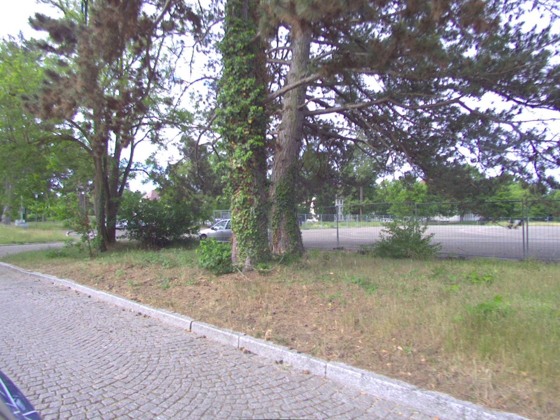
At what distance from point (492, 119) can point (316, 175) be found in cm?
810

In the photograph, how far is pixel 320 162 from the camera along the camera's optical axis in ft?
47.0

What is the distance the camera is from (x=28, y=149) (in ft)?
43.8

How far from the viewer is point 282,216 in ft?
30.6

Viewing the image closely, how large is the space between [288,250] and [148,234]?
8179 millimetres

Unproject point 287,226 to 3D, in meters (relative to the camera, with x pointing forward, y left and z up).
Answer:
(9.30, -0.20, -0.44)

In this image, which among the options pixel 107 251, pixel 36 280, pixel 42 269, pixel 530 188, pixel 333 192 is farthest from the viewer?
pixel 333 192

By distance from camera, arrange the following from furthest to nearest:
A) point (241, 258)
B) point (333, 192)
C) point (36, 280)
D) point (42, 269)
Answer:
point (333, 192), point (42, 269), point (36, 280), point (241, 258)

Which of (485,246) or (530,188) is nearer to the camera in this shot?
(530,188)

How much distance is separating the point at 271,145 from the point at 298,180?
2241 millimetres

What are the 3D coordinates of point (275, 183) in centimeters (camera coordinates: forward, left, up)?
(781, 10, 57)

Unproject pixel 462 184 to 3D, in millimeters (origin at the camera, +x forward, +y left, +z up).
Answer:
(10358, -5408, 723)

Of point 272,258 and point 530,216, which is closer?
point 272,258

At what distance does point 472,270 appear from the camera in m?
7.86

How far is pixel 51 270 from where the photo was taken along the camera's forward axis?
32.4 ft

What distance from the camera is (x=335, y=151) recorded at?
15336 millimetres

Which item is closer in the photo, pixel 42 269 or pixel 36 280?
pixel 36 280

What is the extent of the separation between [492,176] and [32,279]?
12924 mm

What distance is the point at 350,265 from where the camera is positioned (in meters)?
9.18

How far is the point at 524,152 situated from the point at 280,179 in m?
5.98

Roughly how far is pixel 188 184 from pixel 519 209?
11.8m

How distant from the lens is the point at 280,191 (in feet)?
31.3

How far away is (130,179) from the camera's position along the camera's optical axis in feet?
60.0
